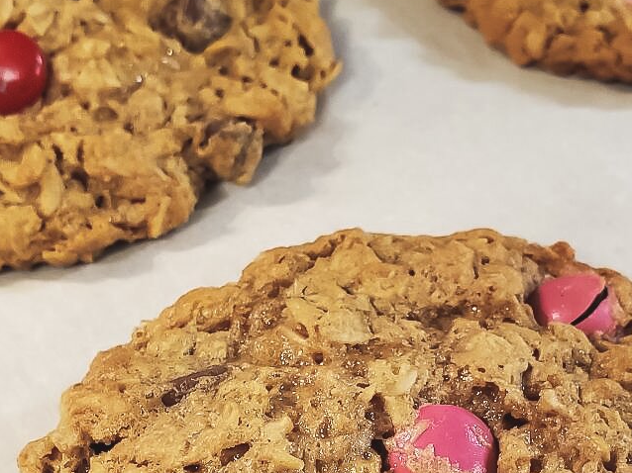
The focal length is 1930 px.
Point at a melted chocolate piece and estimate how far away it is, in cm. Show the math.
Position in the image: (194, 20)
Endpoints: (152, 24), (229, 16)
Size in pixels = √((229 - 152)² + (24 - 16)²) = 77 px
Physical size ≈ 1.1 cm
Distance = focal length · physical size / size in pixels = 1930 · 1.1 / 77 = 27.6 cm
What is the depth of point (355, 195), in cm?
27.9
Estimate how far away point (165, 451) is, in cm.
22.2
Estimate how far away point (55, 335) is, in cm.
26.0
